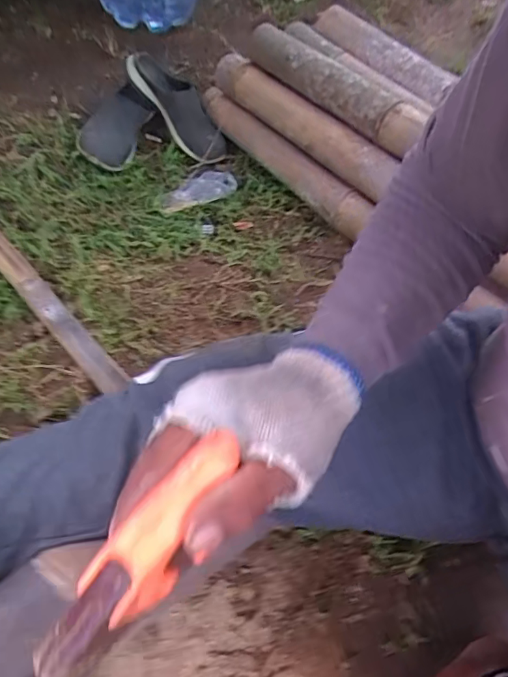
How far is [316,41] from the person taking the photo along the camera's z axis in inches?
38.84

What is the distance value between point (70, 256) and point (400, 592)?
65.3 cm

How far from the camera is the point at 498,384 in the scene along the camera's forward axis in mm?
341

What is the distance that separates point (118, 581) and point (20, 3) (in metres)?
1.355

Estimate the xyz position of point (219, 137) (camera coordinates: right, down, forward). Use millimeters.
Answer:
(-70, -401, 983)

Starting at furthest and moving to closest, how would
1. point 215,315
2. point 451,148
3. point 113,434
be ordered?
point 215,315 → point 113,434 → point 451,148

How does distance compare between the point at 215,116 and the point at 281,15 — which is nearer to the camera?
the point at 215,116

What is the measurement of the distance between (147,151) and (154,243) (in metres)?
0.311

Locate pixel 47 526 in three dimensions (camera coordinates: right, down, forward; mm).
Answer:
(-175, 160, 417)

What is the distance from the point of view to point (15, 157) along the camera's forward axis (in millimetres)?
918

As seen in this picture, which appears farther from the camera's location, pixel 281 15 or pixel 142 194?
pixel 281 15

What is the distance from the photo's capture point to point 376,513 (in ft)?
1.393

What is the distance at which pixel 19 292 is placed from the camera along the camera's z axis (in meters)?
0.701

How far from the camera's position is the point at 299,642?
1.589 ft

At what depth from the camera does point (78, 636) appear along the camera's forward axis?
23.6 cm

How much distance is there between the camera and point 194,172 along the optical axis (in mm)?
967

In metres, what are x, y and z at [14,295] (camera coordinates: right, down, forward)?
(-0.340, -0.061, 0.699)

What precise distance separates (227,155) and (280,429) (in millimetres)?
870

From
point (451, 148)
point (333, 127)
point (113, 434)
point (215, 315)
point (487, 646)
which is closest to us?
point (451, 148)

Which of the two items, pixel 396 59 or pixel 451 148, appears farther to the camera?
pixel 396 59

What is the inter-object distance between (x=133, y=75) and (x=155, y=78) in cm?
5.6

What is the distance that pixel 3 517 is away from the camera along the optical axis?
16.98 inches

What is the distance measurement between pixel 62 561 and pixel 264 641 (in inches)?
8.67
